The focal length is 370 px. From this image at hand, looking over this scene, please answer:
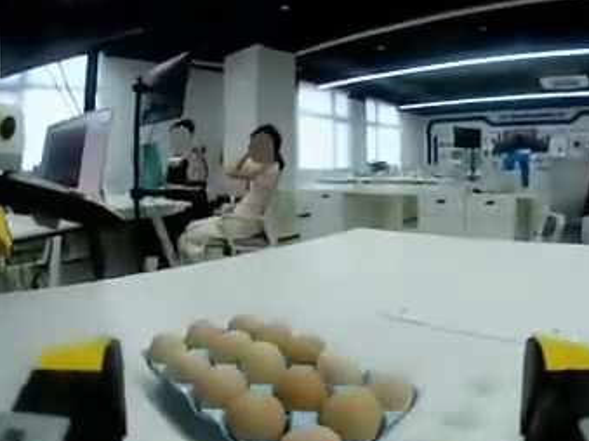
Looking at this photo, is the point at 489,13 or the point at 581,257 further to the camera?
the point at 489,13

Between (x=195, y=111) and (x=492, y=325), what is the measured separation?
4787mm

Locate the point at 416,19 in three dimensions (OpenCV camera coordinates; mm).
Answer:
(1375, -2272, 3536)

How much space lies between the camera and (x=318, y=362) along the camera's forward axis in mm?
306

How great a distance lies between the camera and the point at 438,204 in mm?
2650

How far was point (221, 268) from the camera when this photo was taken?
79.4cm

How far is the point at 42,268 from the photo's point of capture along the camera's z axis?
1744 mm

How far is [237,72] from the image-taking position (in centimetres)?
454.4

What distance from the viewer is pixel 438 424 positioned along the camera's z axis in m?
0.22

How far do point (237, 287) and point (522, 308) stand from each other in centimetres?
48.2

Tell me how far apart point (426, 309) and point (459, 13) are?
3951 millimetres

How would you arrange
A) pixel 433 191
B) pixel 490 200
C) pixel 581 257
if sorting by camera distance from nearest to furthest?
pixel 581 257 → pixel 490 200 → pixel 433 191

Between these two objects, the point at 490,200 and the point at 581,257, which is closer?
the point at 581,257

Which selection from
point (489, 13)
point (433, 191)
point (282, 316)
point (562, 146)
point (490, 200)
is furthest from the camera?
point (562, 146)

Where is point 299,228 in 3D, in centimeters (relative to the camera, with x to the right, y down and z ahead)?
(5.5, 8.4, 387.5)

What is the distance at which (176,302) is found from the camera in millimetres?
574

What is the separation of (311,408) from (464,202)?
101.57 inches

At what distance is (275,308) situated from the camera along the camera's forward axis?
0.56 meters

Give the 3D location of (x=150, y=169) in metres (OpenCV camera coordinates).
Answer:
(-0.766, -0.252, 1.812)

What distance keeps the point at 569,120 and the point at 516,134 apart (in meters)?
0.93

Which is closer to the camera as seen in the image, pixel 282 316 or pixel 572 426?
pixel 572 426

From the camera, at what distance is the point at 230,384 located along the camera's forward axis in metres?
0.26

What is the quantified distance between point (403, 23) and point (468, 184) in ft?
7.36
